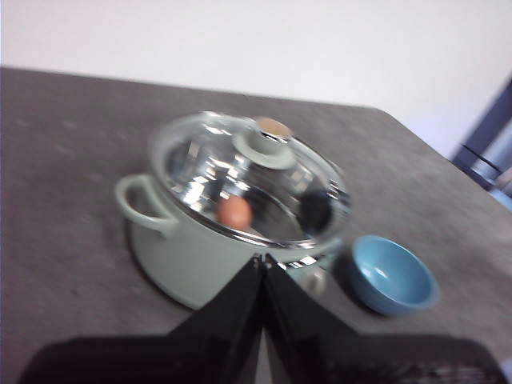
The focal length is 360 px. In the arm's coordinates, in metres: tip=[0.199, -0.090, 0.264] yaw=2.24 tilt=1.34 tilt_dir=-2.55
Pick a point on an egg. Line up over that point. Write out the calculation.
Egg: at (234, 211)
Spot straight below the gripper: below the picture
Gap right in the picture ≈ 0.020 m
Gap up in the picture ≈ 0.246 m
Picture right, in the arm's axes = (cos(yaw), sin(yaw)) = (cos(2.24), sin(2.24)) = (-0.620, 0.784)
Picture up, in the arm's axes = (-sin(yaw), cos(yaw)) = (-0.784, -0.620)
Move = gap right × picture right + gap up × picture up = 0.020 × (-0.620, 0.784) + 0.246 × (-0.784, -0.620) = (-0.205, -0.137) m
New position = tip + move = (0.199, -0.090) + (-0.205, -0.137) = (-0.006, -0.227) m
Length of the move = √((-0.205)² + (-0.137)²) = 0.247 m
Lined up before the move (within 0.02 m)? 0.247 ≥ 0.02, so no
